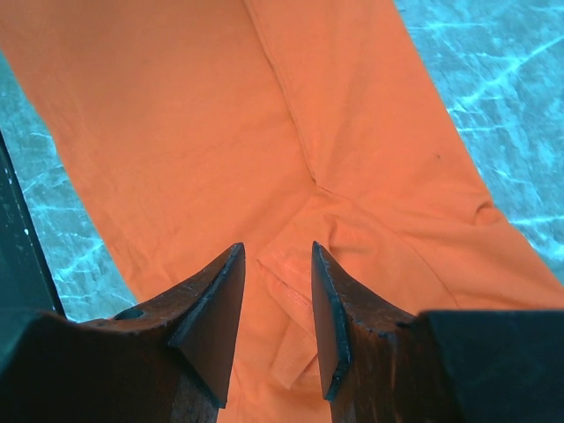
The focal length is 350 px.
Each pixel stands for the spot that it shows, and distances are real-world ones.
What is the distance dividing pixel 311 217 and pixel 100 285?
0.211 meters

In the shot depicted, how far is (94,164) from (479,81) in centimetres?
34.4

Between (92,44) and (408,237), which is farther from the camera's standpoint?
(92,44)

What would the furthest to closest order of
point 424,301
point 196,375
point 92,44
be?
point 92,44, point 424,301, point 196,375

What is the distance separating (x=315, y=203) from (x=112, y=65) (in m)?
0.226

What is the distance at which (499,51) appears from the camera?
27.4 centimetres

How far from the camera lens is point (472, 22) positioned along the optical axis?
0.908ft

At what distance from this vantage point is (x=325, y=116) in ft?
0.941

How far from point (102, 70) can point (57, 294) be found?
0.217 m

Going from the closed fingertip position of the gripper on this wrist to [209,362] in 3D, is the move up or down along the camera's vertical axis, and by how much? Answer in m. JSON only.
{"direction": "down", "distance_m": 0.021}

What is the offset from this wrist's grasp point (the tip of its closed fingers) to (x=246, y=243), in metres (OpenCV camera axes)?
(-0.032, 0.011, 0.153)

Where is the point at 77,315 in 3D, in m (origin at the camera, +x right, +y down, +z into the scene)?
(-0.202, 0.102, 0.329)

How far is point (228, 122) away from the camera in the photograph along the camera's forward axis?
11.97 inches

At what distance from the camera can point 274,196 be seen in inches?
11.76

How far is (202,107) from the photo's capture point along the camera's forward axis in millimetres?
307

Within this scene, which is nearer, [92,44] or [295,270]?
[295,270]

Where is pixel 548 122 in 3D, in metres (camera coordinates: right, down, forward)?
(0.205, -0.068, 0.270)

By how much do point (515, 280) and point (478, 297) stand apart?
0.030m

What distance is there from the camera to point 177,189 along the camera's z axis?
31.1 centimetres

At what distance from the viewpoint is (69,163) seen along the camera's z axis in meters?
0.326

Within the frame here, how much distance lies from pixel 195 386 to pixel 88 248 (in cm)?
30.1

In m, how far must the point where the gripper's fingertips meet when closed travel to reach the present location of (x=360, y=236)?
0.142

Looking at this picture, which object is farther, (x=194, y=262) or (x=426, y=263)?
(x=194, y=262)

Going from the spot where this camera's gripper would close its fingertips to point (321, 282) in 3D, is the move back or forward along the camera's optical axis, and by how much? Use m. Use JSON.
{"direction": "back", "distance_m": 0.038}

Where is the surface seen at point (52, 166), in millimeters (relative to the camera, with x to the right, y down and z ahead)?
(-228, -41, 331)

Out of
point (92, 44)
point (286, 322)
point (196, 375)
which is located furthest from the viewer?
point (92, 44)

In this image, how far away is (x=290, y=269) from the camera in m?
0.280
